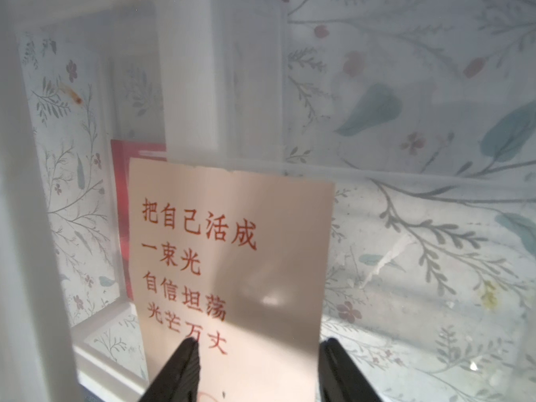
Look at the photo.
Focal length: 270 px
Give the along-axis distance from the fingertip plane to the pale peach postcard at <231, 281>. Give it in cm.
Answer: 1.7 cm
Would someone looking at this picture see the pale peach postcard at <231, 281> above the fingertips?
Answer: yes
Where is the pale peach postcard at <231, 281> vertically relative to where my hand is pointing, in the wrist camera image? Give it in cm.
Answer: up: 1.6 cm
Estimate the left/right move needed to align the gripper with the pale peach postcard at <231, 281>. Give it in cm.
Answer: left: 1.3 cm
